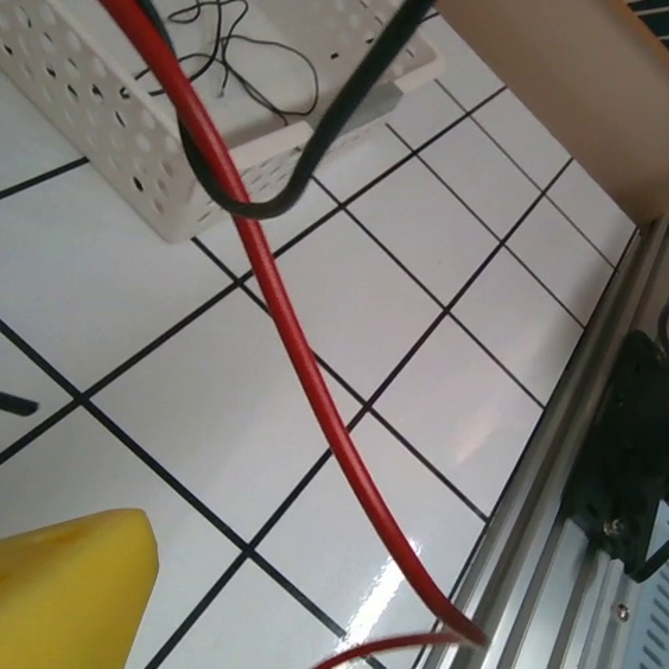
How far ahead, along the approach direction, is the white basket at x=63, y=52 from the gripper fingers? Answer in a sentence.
The axial distance from the jaws to the white basket at x=63, y=52 is 0.200 metres.
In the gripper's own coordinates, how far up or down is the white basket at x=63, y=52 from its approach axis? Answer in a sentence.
The gripper's vertical error to the white basket at x=63, y=52, expressed in its own frame, is 0.078 metres up.
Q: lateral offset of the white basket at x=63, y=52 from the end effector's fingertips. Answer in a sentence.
The left-right offset of the white basket at x=63, y=52 with respect to the end effector is 0.158 metres left.
